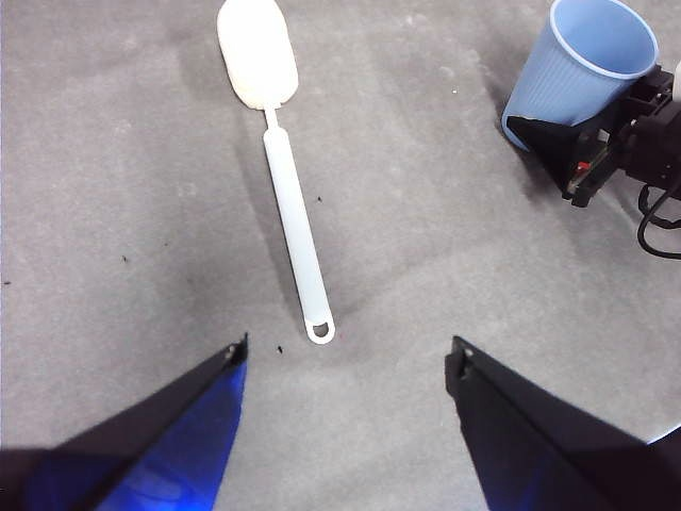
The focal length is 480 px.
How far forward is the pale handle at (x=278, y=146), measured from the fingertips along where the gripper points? 254 mm.
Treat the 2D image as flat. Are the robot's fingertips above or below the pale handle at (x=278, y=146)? Below.
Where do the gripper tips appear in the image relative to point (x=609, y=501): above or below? Above.
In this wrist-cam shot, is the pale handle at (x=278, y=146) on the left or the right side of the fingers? Left.
